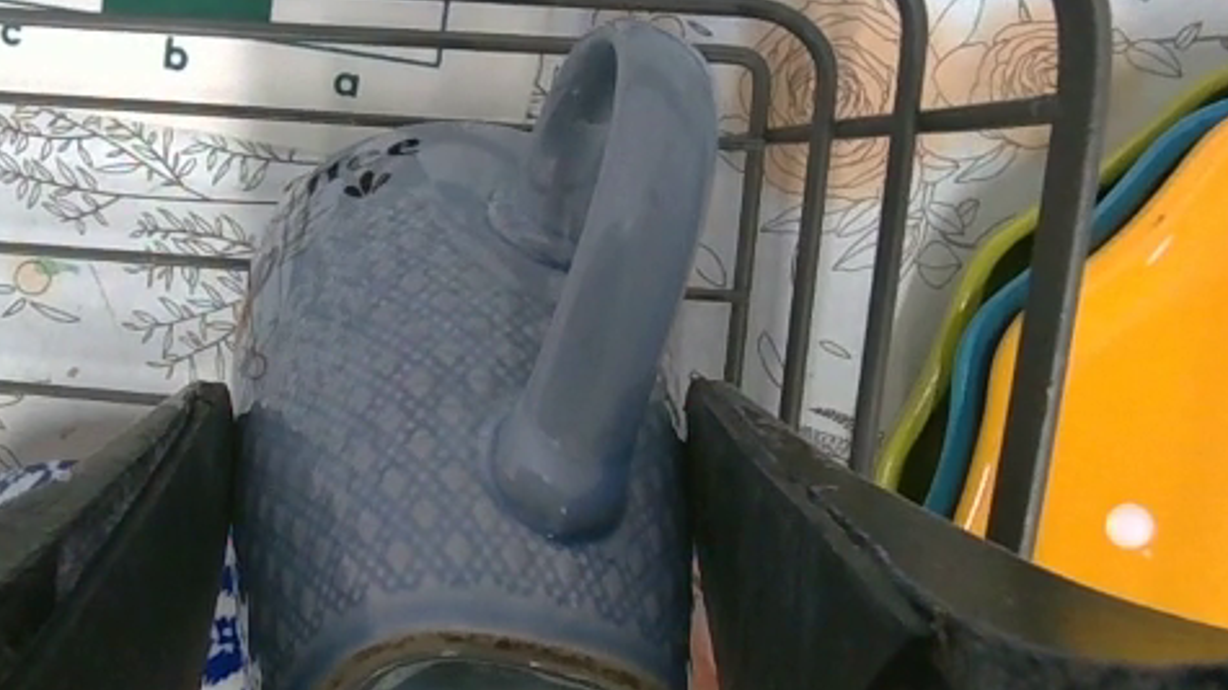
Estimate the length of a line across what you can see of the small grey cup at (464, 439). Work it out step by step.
Real size ≈ 5.3 cm
Opposite edges: (240, 427), (679, 451)
Apparent size = √((679 - 240)² + (451 - 427)²) = 440 px
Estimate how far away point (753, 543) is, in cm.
11.2
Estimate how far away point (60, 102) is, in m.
0.244
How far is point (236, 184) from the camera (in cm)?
24.5
